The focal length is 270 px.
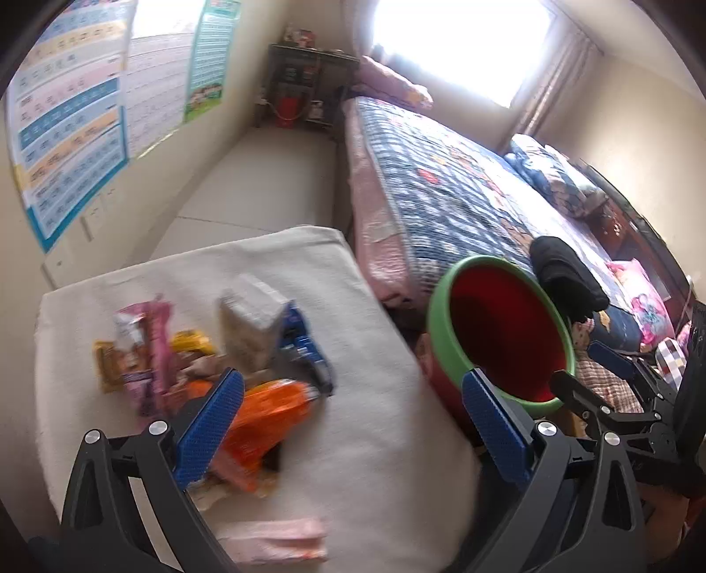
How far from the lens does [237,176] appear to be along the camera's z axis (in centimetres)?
126.6

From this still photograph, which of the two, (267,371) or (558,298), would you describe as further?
(558,298)

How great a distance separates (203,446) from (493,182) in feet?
4.303

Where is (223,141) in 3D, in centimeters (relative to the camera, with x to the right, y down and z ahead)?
(-76.1, -91.6, 127.3)

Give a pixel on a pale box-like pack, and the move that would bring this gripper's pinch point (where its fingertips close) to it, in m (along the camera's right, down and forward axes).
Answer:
(256,322), offset (-0.075, -0.015, 0.072)

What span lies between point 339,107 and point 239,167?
3.452 ft

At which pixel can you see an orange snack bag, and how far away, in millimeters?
(265,406), 199 millimeters

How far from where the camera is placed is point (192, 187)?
106.3cm

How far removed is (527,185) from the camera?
54.68 inches

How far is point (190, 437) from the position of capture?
2.51 inches

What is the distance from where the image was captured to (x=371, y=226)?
1.765ft

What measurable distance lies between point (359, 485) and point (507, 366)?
0.360m

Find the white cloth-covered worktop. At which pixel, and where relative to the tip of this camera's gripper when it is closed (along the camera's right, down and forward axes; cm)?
(375,441), offset (2.6, 12.9, 14.6)

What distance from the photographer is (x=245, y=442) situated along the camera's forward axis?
0.629 ft

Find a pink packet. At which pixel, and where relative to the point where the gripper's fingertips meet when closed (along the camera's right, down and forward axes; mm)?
[155, 344], offset (-195, 12, 81)

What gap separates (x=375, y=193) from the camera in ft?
2.004

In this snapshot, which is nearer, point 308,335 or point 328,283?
point 308,335

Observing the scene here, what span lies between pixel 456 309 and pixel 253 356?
1.129 ft

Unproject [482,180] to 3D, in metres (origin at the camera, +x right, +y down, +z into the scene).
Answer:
(0.538, -0.486, 0.966)

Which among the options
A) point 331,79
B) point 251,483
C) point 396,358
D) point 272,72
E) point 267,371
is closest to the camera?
point 251,483

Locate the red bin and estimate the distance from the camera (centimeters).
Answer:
[499, 335], 46.0 centimeters

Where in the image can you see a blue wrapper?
[305, 348]

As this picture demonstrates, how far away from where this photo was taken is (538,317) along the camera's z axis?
379 millimetres
